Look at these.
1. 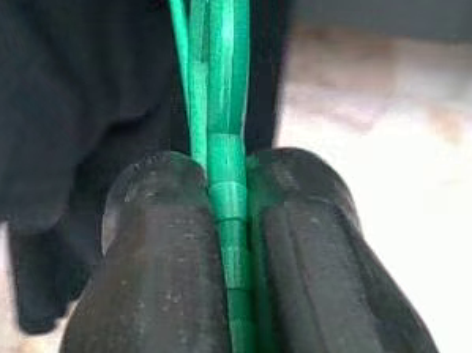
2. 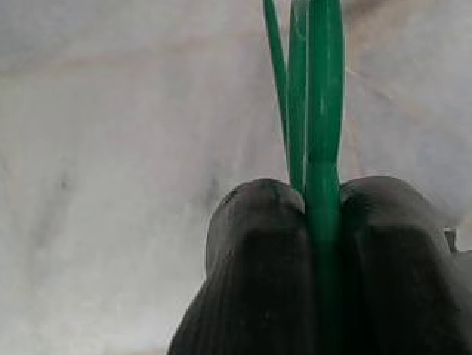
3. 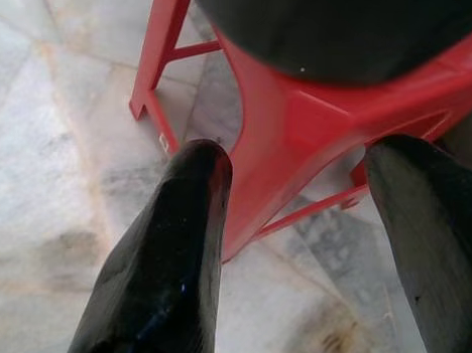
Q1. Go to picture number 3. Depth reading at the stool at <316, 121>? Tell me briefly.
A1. Looks like 287 millimeters.

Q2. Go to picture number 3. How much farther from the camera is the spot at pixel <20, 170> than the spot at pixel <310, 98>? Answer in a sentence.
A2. The spot at pixel <20, 170> sits 364 millimeters further back.

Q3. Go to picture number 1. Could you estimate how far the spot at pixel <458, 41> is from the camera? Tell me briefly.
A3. Looks like 963 millimeters.

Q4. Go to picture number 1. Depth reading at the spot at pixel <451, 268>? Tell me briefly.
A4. Estimated at 961 millimeters.

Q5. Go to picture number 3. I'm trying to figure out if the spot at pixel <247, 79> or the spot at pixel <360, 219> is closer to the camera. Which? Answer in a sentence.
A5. It looks like the spot at pixel <247, 79> is nearer.

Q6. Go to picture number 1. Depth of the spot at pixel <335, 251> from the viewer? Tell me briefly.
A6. About 69 millimeters.

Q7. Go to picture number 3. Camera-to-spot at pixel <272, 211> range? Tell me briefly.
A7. Around 434 millimeters.

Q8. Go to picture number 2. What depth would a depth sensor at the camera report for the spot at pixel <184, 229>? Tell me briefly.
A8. Maybe 634 millimeters.

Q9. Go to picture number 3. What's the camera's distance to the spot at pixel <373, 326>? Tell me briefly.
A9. Around 704 millimeters.

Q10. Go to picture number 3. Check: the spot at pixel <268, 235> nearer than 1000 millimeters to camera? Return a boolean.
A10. True

